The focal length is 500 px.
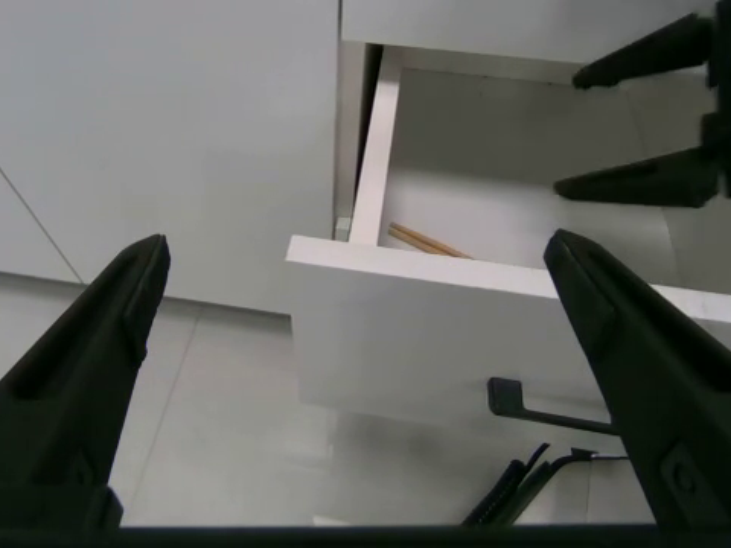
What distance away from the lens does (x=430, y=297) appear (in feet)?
0.803

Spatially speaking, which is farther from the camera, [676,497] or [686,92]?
[686,92]

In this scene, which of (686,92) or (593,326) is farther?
(686,92)

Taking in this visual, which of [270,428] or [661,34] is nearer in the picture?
[661,34]

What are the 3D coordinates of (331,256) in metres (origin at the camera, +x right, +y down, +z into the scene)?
(-0.017, -0.008, 0.238)

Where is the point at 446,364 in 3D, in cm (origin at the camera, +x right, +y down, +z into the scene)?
(4.8, 5.4, 30.2)

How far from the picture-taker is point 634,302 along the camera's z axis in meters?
0.106

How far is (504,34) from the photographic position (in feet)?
1.146

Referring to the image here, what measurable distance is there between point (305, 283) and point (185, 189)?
12.17 inches

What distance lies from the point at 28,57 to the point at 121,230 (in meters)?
0.211

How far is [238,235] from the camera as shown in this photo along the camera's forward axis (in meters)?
0.546

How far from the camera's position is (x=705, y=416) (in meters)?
0.080

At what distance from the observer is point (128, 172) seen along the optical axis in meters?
0.488

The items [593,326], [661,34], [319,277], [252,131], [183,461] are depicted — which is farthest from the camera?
[183,461]

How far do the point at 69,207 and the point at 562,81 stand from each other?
0.609 m

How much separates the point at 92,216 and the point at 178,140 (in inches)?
7.11

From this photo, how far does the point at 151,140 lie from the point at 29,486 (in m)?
0.450

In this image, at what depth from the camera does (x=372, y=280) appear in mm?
240

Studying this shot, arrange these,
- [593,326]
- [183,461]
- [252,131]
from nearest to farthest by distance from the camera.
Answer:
[593,326] → [252,131] → [183,461]

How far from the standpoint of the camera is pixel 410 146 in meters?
0.561

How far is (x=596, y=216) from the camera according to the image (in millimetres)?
521

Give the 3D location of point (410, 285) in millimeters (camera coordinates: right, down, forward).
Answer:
(20, 5, 238)
